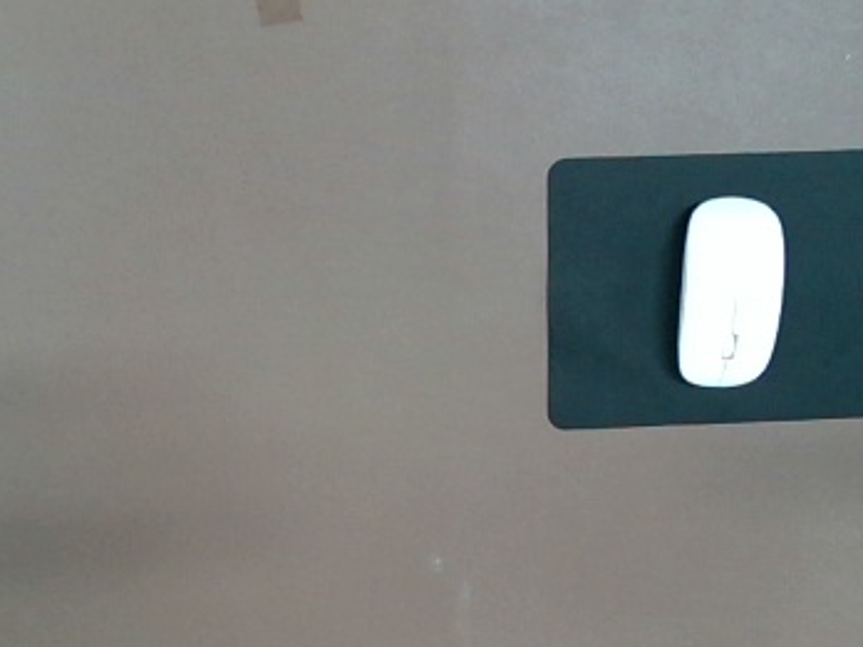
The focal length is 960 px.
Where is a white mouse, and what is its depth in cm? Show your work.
Pixel: (732, 266)
Endpoints: (725, 385), (739, 197)
Size in pixels = sqrt((739 - 725)**2 + (385 - 197)**2) = 189 px
Actual size ~ 11.1 cm
Distance from the camera = focal length * actual size / size in pixels = 960 * 11.1 / 189 = 56.4 cm
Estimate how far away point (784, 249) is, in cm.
57.2
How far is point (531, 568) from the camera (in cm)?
60.3
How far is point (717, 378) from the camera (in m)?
0.573
